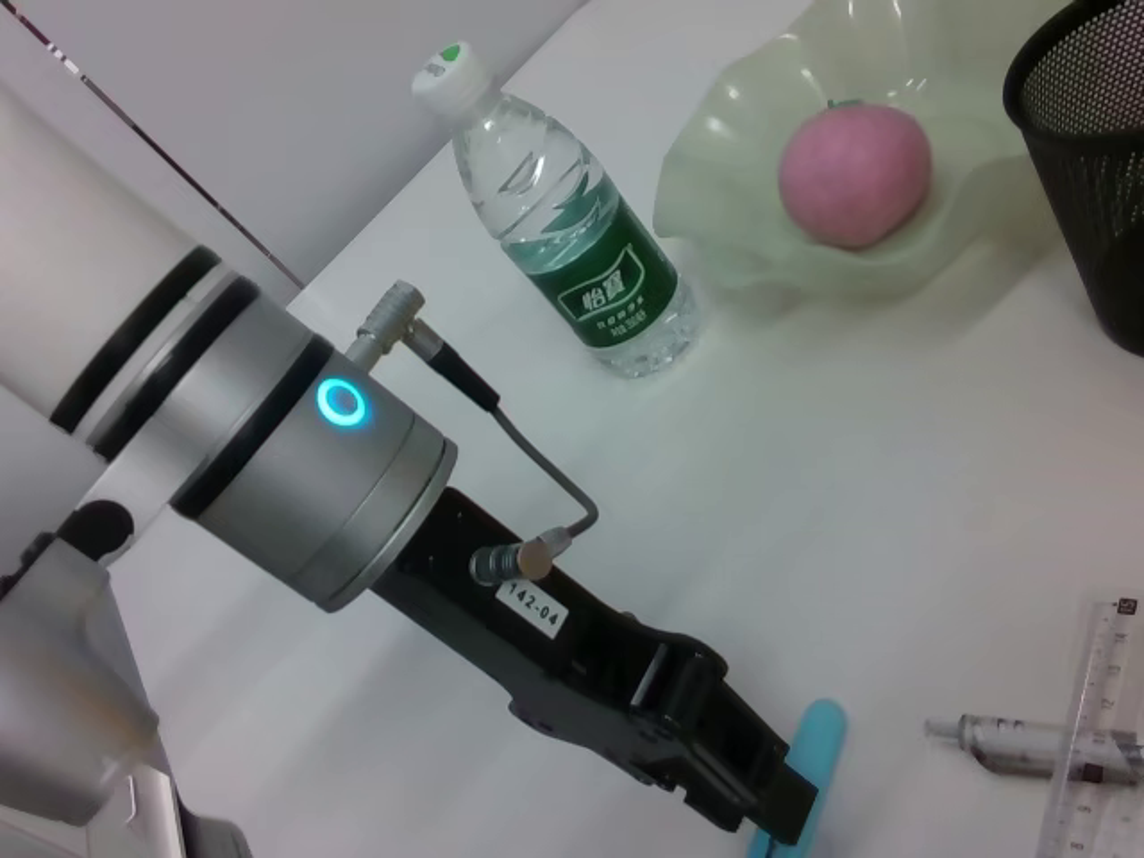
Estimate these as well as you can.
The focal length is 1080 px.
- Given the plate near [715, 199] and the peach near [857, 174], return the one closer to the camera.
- The peach.
